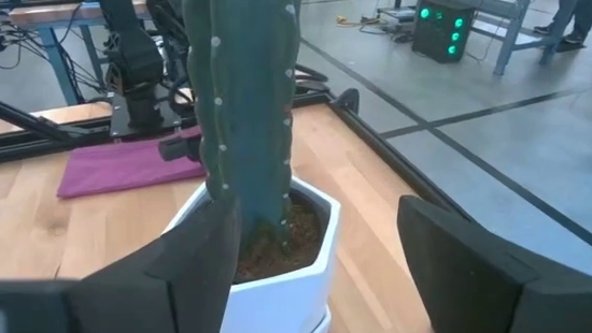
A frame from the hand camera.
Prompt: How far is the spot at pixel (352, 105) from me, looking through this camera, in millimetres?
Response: About 723mm.

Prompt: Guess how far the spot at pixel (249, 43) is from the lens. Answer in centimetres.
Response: About 17.2cm.

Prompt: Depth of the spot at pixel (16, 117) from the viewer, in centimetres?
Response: About 52.7cm.

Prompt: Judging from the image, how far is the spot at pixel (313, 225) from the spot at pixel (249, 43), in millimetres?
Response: About 170mm.

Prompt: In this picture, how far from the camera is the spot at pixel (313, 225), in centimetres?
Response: About 29.5cm.

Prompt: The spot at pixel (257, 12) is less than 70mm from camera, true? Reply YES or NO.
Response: NO.

